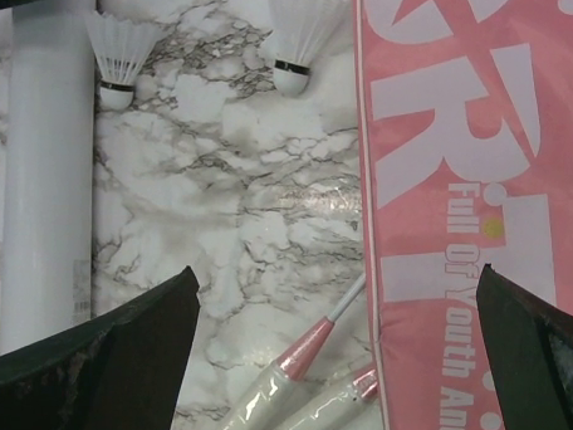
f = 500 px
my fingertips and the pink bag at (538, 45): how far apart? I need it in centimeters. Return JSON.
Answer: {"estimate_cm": 21.1}
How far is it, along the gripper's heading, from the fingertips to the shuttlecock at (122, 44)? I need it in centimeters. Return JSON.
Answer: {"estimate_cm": 30.5}
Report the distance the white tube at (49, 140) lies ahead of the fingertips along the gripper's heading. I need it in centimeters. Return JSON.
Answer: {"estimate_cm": 22.9}
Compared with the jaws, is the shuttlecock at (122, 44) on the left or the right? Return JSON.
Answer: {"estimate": "left"}
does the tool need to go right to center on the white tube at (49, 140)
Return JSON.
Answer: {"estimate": false}
